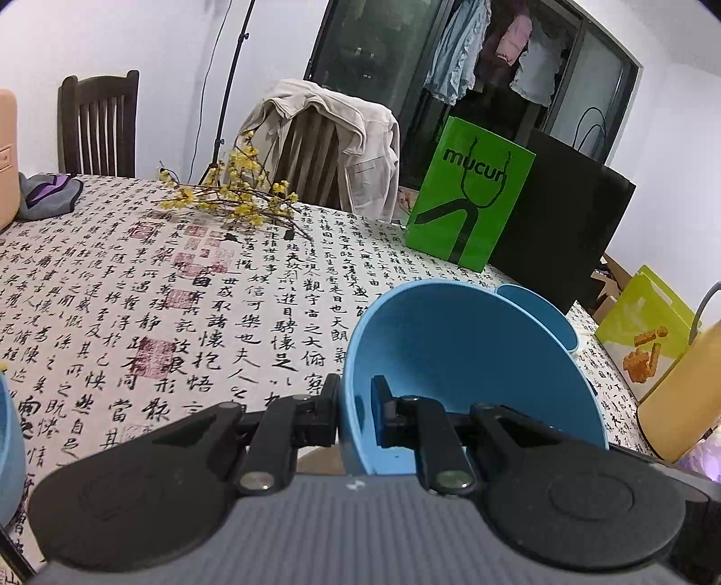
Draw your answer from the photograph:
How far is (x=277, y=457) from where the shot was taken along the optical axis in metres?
0.07

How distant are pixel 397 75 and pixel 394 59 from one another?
0.11 metres

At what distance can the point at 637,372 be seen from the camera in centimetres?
48.0

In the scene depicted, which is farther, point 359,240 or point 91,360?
point 359,240

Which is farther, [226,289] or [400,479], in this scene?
[226,289]

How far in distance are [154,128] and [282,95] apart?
0.70m

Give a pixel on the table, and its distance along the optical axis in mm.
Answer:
(135, 293), 337 mm

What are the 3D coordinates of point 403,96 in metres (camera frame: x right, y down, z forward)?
(0.290, -1.261, 1.808)

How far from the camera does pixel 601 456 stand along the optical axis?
0.182 ft

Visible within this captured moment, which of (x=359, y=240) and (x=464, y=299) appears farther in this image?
(x=359, y=240)

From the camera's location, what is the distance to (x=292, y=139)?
3.803ft

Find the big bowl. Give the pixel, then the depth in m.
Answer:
(469,360), 0.201 m

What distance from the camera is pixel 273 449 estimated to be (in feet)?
0.23

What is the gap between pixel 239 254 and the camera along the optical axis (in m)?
0.47

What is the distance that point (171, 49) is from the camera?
1.02 m

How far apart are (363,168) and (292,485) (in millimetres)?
1253

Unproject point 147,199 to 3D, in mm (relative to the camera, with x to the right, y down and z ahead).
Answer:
(-395, -190, 527)

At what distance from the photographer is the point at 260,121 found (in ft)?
3.47

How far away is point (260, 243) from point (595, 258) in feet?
2.15
